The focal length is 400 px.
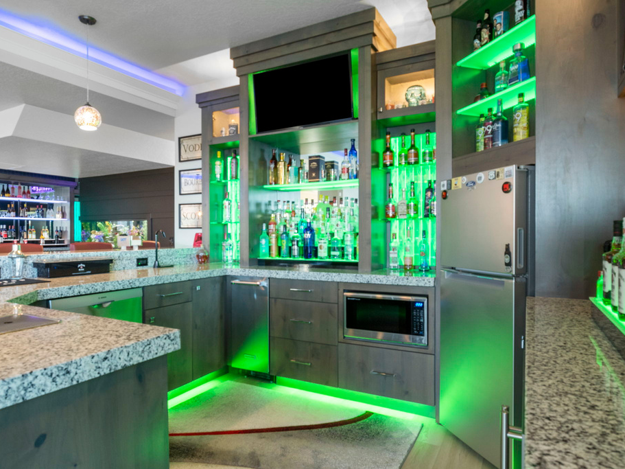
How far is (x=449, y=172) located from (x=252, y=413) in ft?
6.57

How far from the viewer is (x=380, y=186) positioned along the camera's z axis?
307cm

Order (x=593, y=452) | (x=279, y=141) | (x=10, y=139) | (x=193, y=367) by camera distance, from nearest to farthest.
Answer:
(x=593, y=452) < (x=193, y=367) < (x=279, y=141) < (x=10, y=139)

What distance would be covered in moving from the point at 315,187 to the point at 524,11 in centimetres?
192

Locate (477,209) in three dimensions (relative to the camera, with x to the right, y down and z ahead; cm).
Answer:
(89, -13, 217)

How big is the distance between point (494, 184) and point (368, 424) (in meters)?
1.61

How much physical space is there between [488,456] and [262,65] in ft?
10.2

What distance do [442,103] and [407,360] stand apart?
1641 mm

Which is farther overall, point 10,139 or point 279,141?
point 10,139

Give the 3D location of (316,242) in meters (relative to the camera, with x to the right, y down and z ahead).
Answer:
(0.03, 0.07, 3.46)

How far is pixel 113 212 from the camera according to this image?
813 cm

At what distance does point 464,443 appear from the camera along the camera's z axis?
7.54 ft

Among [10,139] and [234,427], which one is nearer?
[234,427]

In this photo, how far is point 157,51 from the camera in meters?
3.52

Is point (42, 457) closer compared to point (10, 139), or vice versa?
point (42, 457)

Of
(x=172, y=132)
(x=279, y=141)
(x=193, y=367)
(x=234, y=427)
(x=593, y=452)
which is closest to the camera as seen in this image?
(x=593, y=452)

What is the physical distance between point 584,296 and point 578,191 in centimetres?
49

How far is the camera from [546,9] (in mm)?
1968

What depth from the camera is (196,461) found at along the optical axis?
2090 millimetres

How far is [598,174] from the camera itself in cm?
183

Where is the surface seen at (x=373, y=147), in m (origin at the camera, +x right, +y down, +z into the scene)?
(0.44, -0.63, 2.94)

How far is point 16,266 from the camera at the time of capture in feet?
8.09

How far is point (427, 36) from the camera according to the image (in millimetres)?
3488
